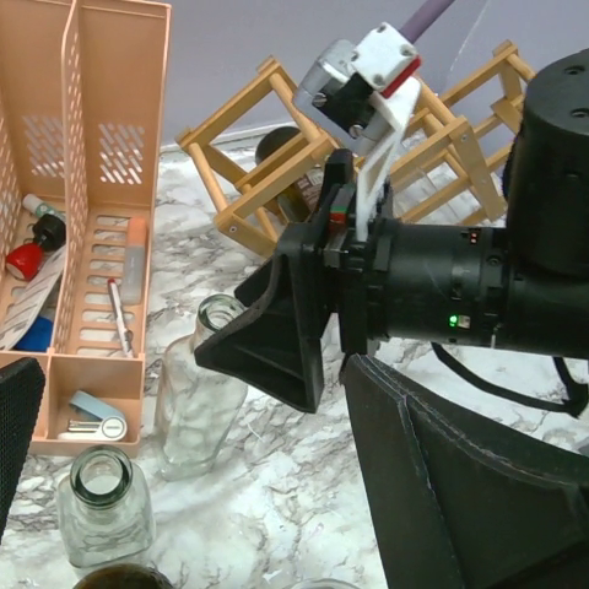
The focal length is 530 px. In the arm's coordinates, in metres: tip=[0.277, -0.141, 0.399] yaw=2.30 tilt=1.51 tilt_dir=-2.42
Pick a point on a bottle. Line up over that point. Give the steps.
Bottle: at (200, 395)
Spot straight below the gripper: (142, 585)
Gap right in the image ≈ 0.028 m
Gap up in the image ≈ 0.099 m
Image right, in the arm's axes = (cos(yaw), sin(yaw)) = (cos(2.30), sin(2.30)) = (-0.666, 0.746)
Image up, in the arm's axes = (-sin(yaw), cos(yaw)) = (-0.746, -0.666)
Move = gap right × image right + gap up × image up = 0.028 × (-0.666, 0.746) + 0.099 × (-0.746, -0.666) = (-0.093, -0.045) m
New position = tip + move = (0.277, -0.141) + (-0.093, -0.045) = (0.184, -0.186) m
Length of the move = √((-0.093)² + (-0.045)²) = 0.103 m
Lined up already (within 0.02 m)? 0.103 ≥ 0.02, so no
